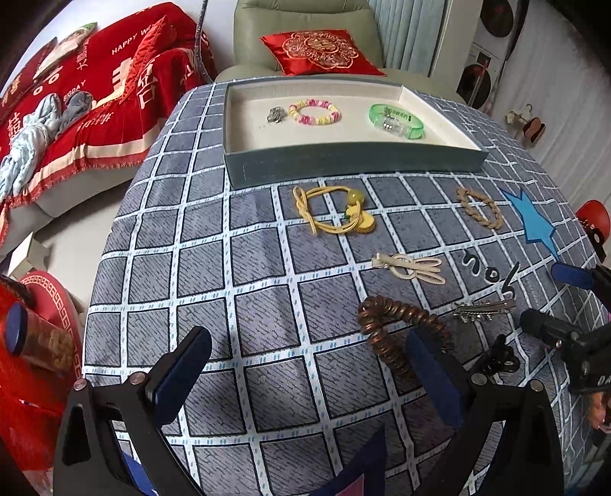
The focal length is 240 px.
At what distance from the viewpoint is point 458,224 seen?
176 mm

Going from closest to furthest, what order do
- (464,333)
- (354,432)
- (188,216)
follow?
(354,432) → (464,333) → (188,216)

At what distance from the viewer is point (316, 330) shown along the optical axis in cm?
12.5

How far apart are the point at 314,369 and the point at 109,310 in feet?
0.464

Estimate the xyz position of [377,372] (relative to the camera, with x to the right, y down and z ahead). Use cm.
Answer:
(3.7, 6.0, 11.4)

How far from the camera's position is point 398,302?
12.7 centimetres

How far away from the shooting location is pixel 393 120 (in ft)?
0.764

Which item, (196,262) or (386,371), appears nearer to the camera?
(386,371)

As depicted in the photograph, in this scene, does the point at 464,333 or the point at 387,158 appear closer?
the point at 464,333

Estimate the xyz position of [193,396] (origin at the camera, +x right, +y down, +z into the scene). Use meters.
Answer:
(-0.063, 0.074, 0.102)

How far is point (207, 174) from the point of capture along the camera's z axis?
19.0 cm

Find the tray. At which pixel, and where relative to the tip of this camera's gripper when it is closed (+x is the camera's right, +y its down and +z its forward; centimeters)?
(343, 161), offset (2.9, -11.6, 4.9)

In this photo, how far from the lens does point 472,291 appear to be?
0.468 ft

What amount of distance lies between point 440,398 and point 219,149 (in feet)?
0.861

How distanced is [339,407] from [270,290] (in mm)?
76

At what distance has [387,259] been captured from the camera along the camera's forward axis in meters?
0.142

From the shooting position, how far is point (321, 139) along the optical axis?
0.218 meters

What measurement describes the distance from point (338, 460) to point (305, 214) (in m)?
0.152

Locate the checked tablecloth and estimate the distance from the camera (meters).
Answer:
(229, 268), 0.144 meters
